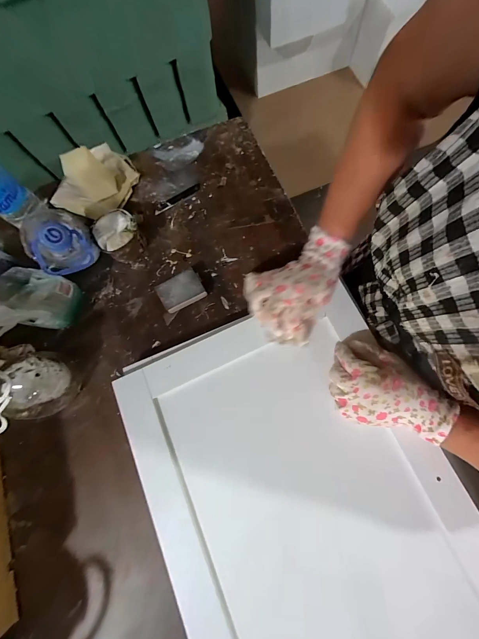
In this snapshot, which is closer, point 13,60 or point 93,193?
point 93,193

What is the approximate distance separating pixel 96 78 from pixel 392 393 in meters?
1.107

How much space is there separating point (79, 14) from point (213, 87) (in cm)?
49.5

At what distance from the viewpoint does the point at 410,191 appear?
0.669 feet

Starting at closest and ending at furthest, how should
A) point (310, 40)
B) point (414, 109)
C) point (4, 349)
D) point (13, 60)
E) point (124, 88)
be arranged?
1. point (414, 109)
2. point (4, 349)
3. point (13, 60)
4. point (124, 88)
5. point (310, 40)

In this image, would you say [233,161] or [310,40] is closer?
[233,161]

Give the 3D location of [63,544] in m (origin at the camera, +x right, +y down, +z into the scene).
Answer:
(-0.228, 0.290, 0.371)

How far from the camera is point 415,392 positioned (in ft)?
0.952

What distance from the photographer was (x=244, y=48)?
1062 mm

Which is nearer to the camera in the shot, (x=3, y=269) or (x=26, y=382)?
(x=26, y=382)

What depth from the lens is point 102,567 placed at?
0.367 m

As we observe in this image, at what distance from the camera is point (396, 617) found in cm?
32.5

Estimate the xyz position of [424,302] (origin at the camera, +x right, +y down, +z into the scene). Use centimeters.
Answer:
(15.2, -1.6, 20.8)

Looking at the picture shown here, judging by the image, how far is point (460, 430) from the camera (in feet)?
0.898

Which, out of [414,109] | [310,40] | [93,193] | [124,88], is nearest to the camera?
[414,109]

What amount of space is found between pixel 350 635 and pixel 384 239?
1.506 ft

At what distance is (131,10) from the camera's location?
0.650 meters

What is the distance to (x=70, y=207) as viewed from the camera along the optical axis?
1.551ft

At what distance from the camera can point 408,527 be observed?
32.2cm

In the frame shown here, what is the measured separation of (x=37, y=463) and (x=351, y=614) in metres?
0.449

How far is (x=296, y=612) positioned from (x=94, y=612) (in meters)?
0.248

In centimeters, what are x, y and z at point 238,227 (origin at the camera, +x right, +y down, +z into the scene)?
(0.0, -16.7, 45.4)

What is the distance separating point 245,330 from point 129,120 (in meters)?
1.000
